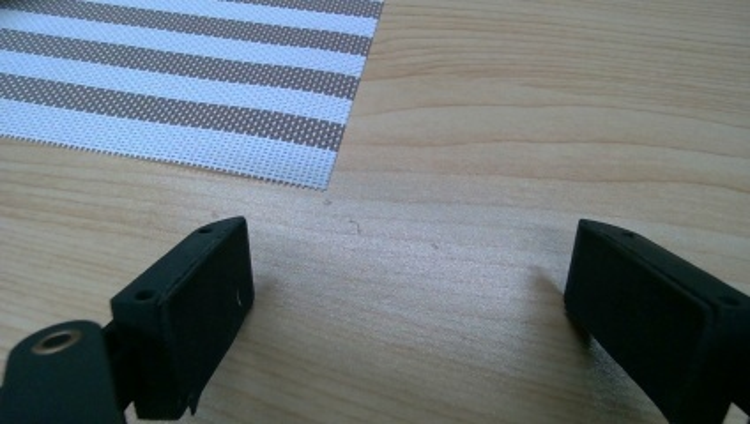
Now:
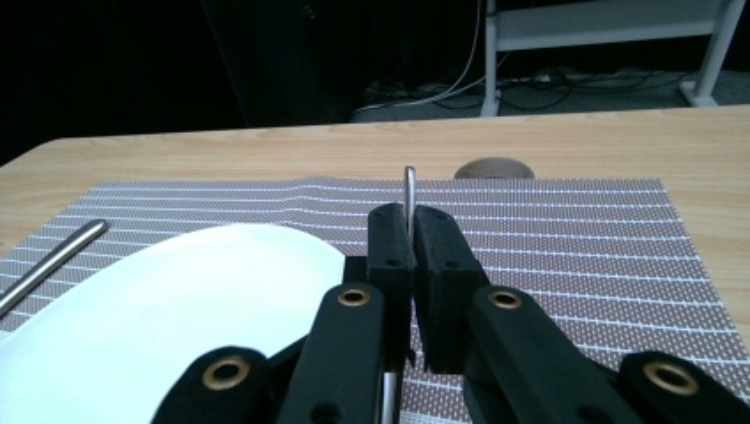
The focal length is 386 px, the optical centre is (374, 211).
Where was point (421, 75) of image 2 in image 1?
out of view
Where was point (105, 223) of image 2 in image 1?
out of view
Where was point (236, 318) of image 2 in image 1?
out of view
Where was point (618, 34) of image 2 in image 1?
out of view
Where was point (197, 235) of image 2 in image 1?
out of view
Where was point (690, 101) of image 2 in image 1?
out of view
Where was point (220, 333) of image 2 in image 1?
out of view
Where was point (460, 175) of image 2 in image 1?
out of view
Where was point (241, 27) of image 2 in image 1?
out of view
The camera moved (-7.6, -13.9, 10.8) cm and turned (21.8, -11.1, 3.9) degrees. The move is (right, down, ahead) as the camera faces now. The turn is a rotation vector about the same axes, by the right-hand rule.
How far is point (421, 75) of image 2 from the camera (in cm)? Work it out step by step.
In image 1: out of view, so can't triangulate
Estimated depth ≈ 189.3 cm
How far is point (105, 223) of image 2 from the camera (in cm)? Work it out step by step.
In image 1: out of view, so can't triangulate
Estimated depth ≈ 29.4 cm
